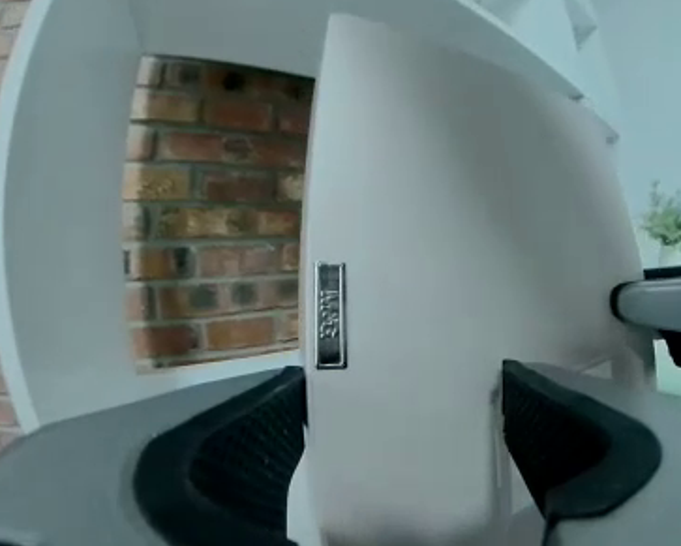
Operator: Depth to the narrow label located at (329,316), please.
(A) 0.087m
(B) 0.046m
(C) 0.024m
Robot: (A) 0.087m
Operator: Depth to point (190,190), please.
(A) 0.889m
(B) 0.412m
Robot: (B) 0.412m
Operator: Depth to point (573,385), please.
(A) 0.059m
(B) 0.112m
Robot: (A) 0.059m
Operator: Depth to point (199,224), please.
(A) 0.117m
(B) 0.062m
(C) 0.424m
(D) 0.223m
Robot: (C) 0.424m
